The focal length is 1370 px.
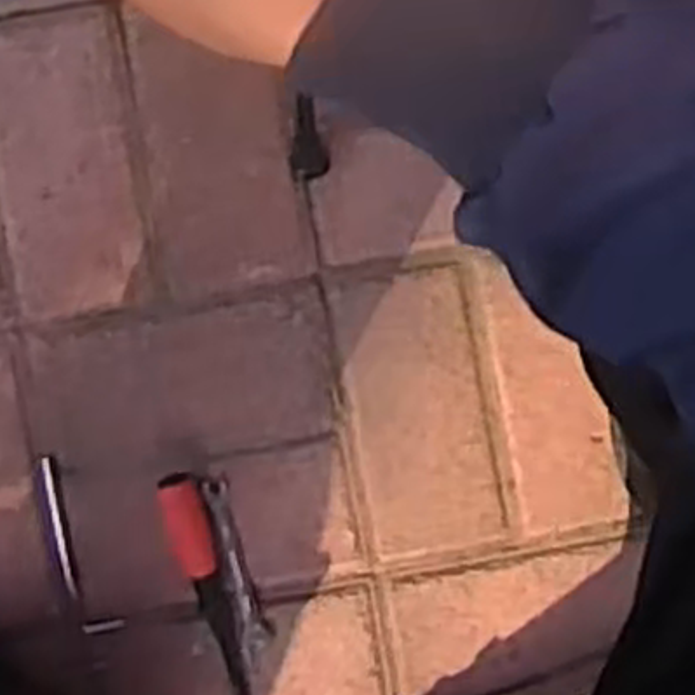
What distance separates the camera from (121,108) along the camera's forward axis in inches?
34.69

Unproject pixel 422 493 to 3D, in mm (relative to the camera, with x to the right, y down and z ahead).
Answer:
(49, 97, 902)

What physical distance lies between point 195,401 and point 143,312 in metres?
0.067

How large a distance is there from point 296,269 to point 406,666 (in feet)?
0.889

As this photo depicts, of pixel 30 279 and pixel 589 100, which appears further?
pixel 30 279

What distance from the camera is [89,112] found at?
2.877 feet

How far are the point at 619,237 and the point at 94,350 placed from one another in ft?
1.916

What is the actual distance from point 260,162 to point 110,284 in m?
0.126

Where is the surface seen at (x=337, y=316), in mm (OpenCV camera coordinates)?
(-7, -21, 901)

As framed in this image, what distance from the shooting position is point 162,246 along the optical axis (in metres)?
0.893

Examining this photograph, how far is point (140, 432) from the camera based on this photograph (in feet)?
2.924

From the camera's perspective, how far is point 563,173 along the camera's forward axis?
34.4cm

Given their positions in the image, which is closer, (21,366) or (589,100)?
(589,100)

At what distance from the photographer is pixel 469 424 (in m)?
0.907

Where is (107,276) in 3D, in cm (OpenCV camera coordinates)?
(-15.7, -4.6, 88.8)

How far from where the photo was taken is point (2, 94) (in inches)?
34.95

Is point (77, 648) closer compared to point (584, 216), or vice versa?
point (584, 216)

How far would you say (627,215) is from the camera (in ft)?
1.153

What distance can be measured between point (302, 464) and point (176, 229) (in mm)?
175

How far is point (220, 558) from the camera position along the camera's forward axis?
34.91 inches

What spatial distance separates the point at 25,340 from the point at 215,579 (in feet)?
0.654
